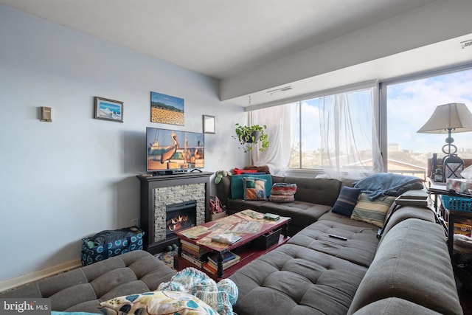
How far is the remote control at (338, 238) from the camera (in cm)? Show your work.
Edges: (328, 234), (347, 239)
Actual size parallel to the image plane ≈ 17.9 cm
Size in the image = √((347 - 328)² + (239 - 234)²) = 20 px
Focal length ≈ 200 px
Distance = focal length × actual size / size in the image = 200 × 17.9 / 20 = 179.0 cm
